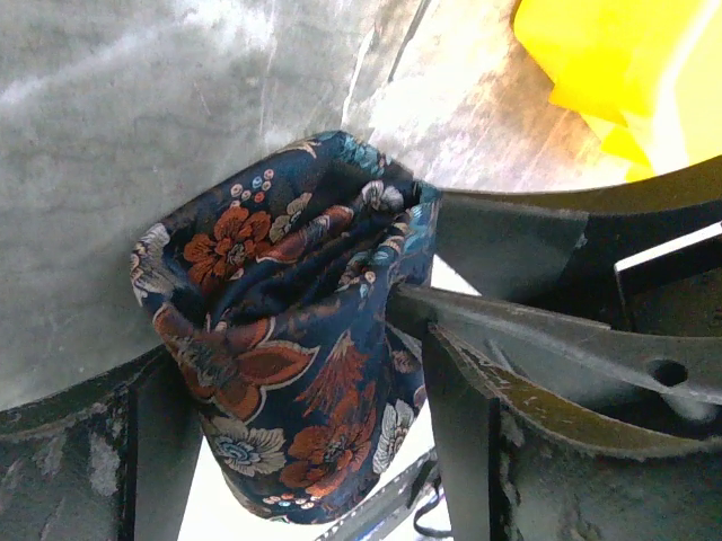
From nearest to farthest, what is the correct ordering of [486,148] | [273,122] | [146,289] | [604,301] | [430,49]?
[146,289] < [273,122] < [430,49] < [604,301] < [486,148]

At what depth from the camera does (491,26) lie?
0.589 feet

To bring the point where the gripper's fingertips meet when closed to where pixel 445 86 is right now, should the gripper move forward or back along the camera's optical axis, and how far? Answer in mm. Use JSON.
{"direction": "forward", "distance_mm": 28}

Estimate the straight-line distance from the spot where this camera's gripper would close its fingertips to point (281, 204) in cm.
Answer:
4.0

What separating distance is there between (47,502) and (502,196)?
0.16 m

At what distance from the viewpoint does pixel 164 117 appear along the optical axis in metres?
0.10

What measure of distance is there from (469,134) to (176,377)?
15.6 cm

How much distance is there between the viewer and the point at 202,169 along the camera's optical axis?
11.7 centimetres

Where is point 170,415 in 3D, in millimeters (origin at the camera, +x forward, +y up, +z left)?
(109, -33, 43)

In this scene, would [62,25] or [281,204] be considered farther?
[281,204]

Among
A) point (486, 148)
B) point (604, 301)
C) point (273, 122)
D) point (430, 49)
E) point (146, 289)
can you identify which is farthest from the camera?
point (486, 148)

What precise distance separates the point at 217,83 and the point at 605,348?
0.12 meters

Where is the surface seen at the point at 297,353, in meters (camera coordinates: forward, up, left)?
(0.107, -0.018, 0.014)

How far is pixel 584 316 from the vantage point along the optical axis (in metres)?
0.19

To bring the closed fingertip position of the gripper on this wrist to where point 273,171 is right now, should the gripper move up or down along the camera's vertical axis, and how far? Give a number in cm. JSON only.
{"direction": "up", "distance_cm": 4.5}

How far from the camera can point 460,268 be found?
198 millimetres

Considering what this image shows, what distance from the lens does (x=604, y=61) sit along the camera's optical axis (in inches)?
6.54

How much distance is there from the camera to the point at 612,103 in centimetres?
18.3

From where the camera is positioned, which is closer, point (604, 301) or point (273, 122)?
point (273, 122)

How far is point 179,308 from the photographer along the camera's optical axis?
109mm

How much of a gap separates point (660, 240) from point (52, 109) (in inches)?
7.29

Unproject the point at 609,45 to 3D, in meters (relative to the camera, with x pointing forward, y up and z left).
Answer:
(0.162, 0.073, -0.081)

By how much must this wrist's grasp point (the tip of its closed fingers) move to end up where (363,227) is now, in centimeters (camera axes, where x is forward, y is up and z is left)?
(0.0, 3.2, -1.5)

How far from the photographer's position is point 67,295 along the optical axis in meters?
0.11

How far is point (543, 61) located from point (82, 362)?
0.20 meters

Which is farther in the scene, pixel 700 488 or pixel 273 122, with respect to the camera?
pixel 273 122

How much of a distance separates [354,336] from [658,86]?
121mm
